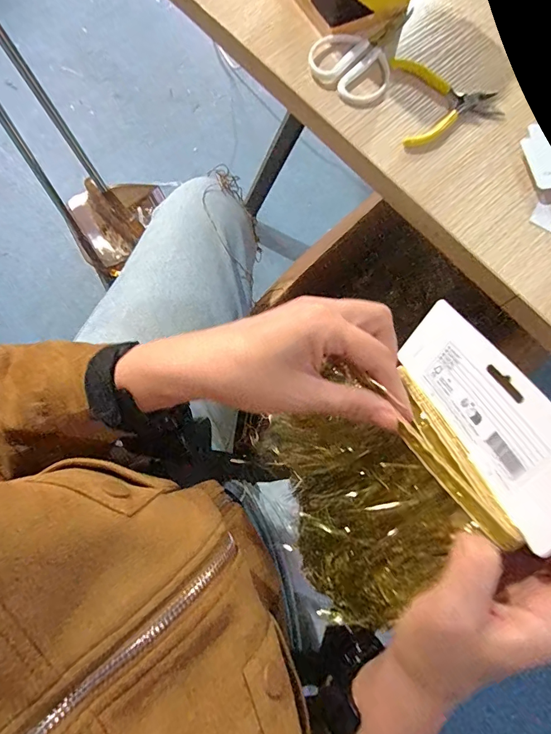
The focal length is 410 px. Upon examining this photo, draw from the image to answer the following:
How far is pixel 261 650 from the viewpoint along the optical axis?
0.728ft

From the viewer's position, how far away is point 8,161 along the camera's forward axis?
1.183 meters

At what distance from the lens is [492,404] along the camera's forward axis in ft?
0.807

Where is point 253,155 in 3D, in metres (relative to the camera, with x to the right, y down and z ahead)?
(-0.067, -0.644, 1.248)

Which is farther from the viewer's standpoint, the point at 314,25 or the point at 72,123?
the point at 72,123

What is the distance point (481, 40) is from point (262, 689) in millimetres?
593

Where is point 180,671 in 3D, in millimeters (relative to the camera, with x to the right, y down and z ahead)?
(-46, 149, 201)

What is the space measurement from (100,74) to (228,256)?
1.163 meters

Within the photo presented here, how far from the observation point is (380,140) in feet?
1.259

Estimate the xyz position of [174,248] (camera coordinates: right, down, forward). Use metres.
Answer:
(-0.128, -0.150, 0.519)

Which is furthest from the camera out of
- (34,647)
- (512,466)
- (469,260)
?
(469,260)

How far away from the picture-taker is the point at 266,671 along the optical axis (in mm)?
217

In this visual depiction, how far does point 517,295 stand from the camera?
355mm

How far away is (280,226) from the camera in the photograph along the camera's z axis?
122.8 cm

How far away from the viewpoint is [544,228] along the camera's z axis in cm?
37.2

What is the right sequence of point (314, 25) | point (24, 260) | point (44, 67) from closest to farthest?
point (314, 25), point (24, 260), point (44, 67)

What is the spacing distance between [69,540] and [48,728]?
0.247ft

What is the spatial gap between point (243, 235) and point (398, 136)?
0.881 ft

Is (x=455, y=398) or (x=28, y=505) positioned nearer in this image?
(x=28, y=505)

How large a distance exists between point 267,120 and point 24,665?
139.6 centimetres

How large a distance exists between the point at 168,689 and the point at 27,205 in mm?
1310

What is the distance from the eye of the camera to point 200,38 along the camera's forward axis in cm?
126.4

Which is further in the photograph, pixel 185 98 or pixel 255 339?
pixel 185 98
